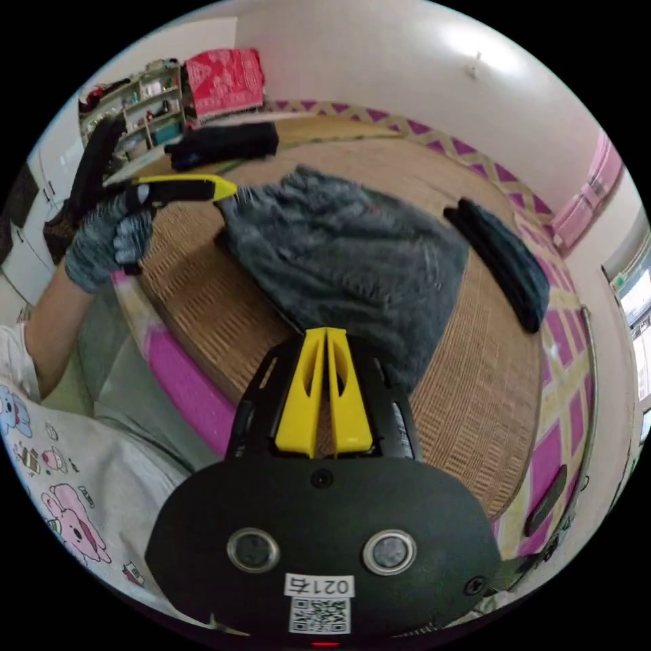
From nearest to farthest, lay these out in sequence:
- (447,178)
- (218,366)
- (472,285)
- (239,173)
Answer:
(218,366) → (472,285) → (239,173) → (447,178)

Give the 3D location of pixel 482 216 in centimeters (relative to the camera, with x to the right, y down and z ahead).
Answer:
(37.4, -27.7, 32.1)

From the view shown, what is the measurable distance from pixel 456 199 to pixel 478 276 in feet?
1.498

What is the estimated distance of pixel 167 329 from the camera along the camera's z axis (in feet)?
0.784

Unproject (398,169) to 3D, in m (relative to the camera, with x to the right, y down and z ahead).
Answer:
(0.272, -0.621, 0.547)

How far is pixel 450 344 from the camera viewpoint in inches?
9.57

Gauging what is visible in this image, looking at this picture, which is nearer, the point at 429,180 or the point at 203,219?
the point at 203,219

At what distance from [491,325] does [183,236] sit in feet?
2.033

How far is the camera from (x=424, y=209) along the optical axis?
41.1 cm

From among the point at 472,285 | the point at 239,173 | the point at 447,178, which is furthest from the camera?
the point at 447,178

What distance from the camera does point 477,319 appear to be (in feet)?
0.889

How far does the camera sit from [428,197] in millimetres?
459

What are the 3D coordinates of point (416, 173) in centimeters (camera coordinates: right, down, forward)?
(35.5, -63.4, 56.3)

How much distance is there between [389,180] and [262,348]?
0.615m

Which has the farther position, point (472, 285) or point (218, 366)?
point (472, 285)

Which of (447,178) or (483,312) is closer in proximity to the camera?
(483,312)

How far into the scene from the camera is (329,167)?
18.36 inches

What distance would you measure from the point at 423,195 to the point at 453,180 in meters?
0.488

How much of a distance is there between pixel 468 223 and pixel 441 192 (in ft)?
0.984

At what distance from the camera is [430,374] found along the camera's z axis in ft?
0.724

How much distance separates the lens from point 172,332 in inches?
9.35

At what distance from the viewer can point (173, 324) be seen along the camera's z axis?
232 millimetres

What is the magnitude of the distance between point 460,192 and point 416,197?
0.386 meters
